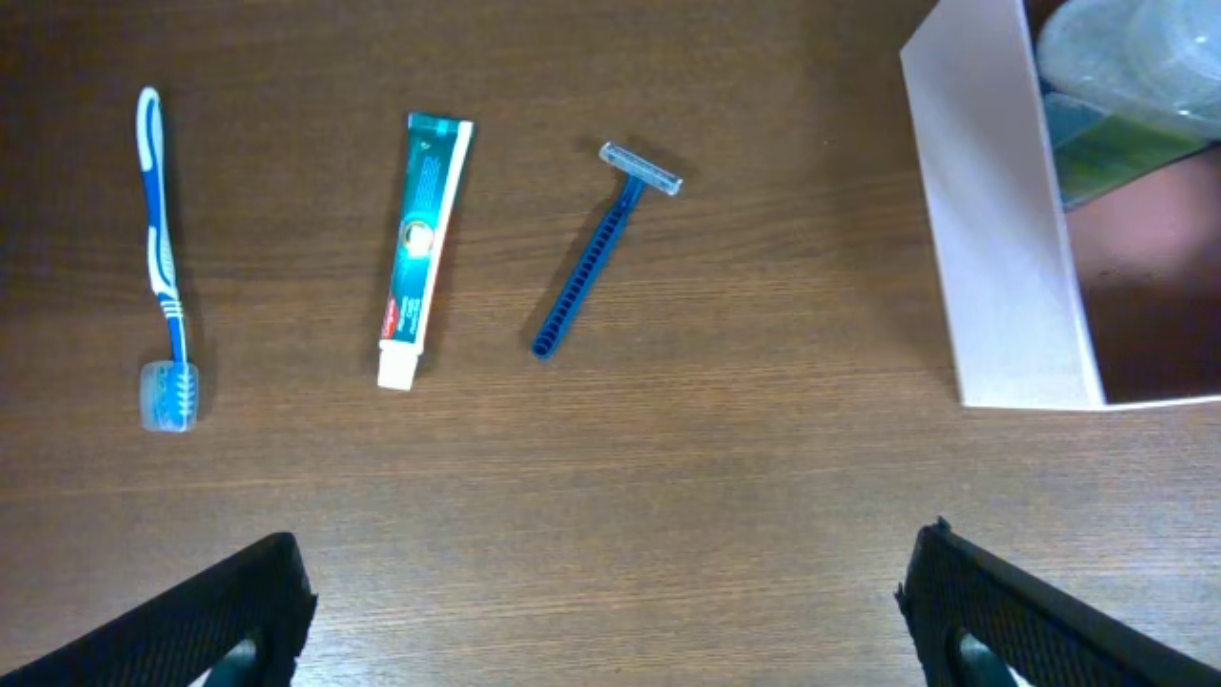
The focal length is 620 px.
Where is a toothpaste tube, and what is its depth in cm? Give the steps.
Position in the image: (439, 136)
Edge pixels: (398, 387), (441, 120)
Apparent span = √((441 − 398)² + (387 − 120)²) = 270 px
Physical span ≈ 14.3 cm
Depth = focal length × physical span / apparent span = 620 × 14.3 / 270 = 32.8 cm
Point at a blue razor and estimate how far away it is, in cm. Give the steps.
Position in the image: (617, 155)
Edge pixels: (540, 357), (644, 161)
Apparent span = √((644 − 540)² + (357 − 161)²) = 222 px
Physical span ≈ 11.3 cm
Depth = focal length × physical span / apparent span = 620 × 11.3 / 222 = 31.6 cm
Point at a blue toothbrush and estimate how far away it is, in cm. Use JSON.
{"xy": [166, 374], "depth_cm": 31.7}
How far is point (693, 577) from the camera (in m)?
0.308
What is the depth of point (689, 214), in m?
0.325
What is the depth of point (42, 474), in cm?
32.8
